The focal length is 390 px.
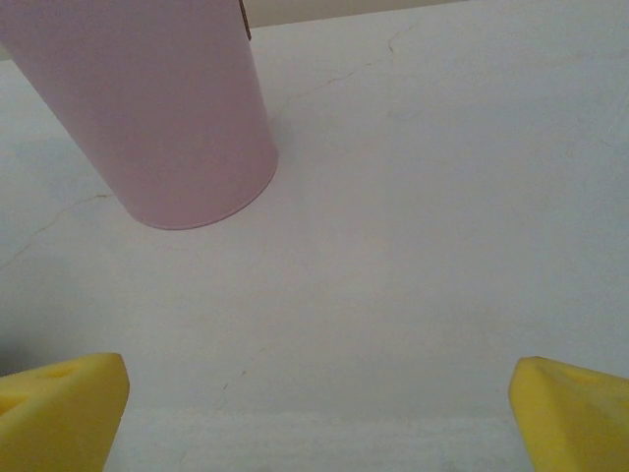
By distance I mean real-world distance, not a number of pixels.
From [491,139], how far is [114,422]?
240 mm

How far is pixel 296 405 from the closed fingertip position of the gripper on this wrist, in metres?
0.070

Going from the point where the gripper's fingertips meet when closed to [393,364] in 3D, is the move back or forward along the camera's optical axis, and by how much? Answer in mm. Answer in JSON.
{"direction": "forward", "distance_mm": 66}

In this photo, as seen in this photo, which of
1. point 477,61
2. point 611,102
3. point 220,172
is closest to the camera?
point 220,172

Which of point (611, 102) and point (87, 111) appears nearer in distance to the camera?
point (87, 111)

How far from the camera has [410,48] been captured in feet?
1.056

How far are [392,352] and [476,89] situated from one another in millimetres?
207

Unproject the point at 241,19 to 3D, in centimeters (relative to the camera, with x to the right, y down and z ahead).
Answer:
(-3.4, -10.4, 18.4)

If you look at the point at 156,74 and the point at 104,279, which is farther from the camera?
the point at 104,279

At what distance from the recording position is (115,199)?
0.815 ft

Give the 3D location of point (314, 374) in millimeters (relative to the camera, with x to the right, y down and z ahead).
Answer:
(1, 58, 161)

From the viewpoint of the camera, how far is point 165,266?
20.8 centimetres

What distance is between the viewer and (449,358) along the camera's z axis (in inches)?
6.23

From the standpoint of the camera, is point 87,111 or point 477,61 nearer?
point 87,111

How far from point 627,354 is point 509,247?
6.2 centimetres

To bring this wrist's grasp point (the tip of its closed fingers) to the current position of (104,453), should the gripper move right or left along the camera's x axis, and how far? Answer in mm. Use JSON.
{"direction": "left", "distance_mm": 49}

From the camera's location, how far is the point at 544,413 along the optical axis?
82 mm

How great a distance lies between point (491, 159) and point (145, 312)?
0.209m

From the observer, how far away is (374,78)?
299mm

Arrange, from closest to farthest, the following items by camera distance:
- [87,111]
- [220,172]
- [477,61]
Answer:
[87,111]
[220,172]
[477,61]

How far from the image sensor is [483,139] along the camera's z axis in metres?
0.240

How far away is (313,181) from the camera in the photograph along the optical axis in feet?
0.771

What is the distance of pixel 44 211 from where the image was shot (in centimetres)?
25.0

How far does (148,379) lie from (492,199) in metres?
0.193

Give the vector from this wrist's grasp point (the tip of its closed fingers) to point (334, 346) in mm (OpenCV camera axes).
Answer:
(8, 14, 74)

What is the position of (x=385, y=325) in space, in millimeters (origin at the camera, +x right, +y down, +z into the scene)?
(32, 40, 171)

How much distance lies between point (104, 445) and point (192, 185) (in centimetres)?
13.8
